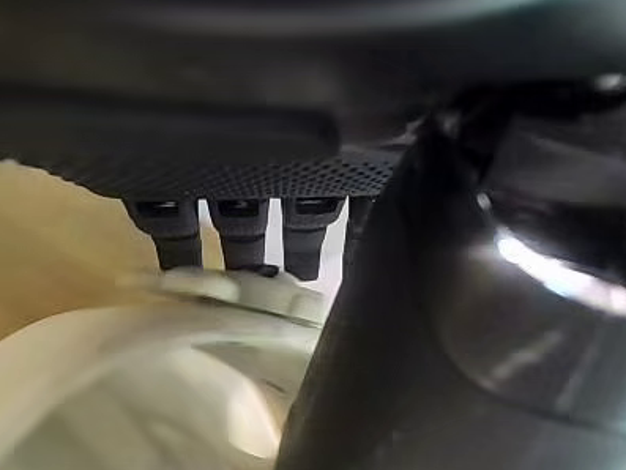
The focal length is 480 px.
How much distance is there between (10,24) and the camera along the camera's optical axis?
48 millimetres

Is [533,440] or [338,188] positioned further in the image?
[338,188]

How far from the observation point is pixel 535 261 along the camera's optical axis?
0.052m

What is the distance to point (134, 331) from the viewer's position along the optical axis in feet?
0.458

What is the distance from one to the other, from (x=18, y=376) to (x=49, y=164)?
101 millimetres

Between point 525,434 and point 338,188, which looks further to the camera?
point 338,188

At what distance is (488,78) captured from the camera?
55 millimetres

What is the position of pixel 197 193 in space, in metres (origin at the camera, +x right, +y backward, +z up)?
(-0.022, -0.091, 0.008)

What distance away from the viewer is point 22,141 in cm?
6.2

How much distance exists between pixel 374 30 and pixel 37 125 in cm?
4.3

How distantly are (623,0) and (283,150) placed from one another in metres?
0.042

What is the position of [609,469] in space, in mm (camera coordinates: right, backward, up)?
(37, -62, -30)

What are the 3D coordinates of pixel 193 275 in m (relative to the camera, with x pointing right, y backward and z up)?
(-0.037, -0.143, -0.012)

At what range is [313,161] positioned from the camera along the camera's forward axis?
0.075m

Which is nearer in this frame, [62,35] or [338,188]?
[62,35]

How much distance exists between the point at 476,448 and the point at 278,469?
0.043 m

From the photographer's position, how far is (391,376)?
0.208 ft

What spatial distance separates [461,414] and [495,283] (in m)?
0.018

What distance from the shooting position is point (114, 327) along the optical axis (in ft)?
0.459

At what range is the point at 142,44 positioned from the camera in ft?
0.166

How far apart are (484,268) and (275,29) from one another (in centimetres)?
3.4
